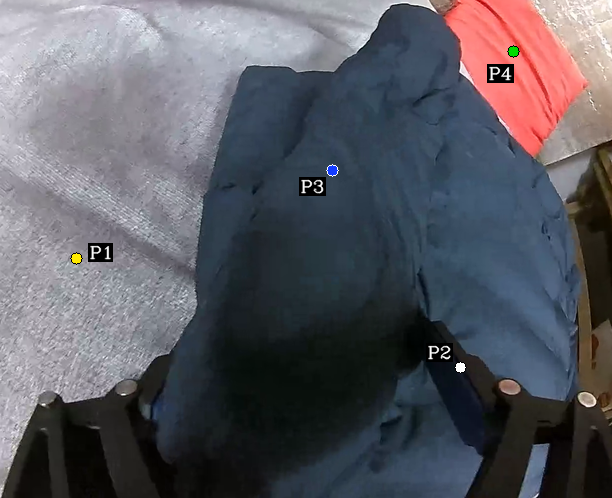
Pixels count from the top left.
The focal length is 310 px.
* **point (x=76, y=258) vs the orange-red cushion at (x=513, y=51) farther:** orange-red cushion at (x=513, y=51)
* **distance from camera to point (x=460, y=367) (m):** 0.08
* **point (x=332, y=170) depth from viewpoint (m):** 0.11
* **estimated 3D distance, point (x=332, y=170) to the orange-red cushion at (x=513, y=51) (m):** 0.66
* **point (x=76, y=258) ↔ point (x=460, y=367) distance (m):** 0.14
